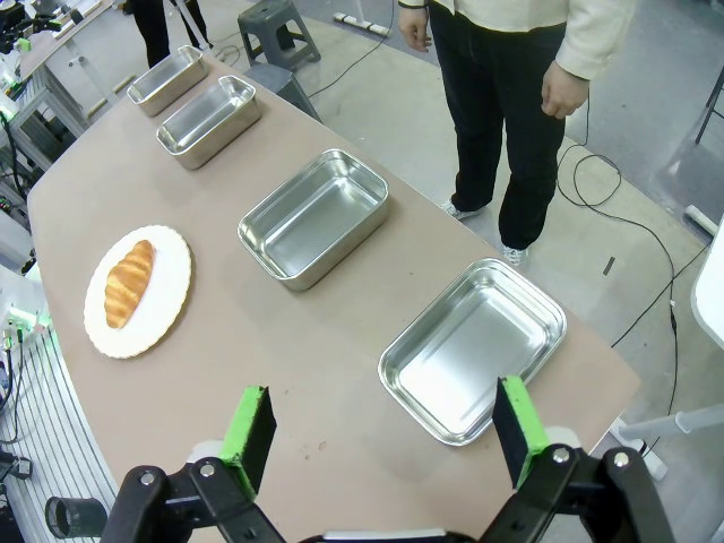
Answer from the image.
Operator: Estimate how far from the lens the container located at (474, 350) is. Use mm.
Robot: 449 mm
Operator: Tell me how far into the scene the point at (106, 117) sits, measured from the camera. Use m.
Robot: 0.835 m
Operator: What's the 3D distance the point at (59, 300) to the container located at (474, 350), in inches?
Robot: 28.2 in
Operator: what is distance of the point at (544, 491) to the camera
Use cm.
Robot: 7.8 cm
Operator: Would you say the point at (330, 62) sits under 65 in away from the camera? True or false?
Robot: false
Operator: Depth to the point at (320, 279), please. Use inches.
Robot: 20.6 in
